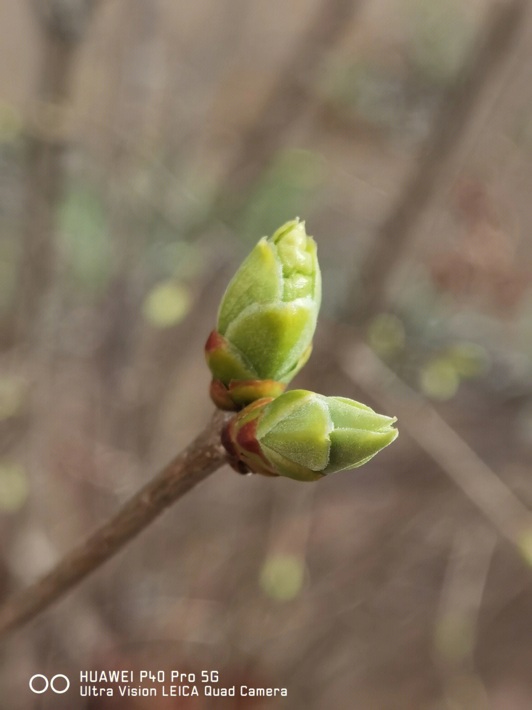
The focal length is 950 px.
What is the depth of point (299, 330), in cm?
7.4
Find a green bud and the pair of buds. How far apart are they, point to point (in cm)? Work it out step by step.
Green bud: at (266, 319), depth ≈ 7.3 cm
Pair of buds: at (273, 362), depth ≈ 7.6 cm
Difference in the image plane ≈ 0.3 cm
Depth difference = 7.6 - 7.3 = 0.3 cm
Distance = √(difference in the image plane² + depth difference²) = √(0.3² + 0.3²) = 0.4 cm
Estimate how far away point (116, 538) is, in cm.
7.9
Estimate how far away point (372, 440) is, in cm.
6.7
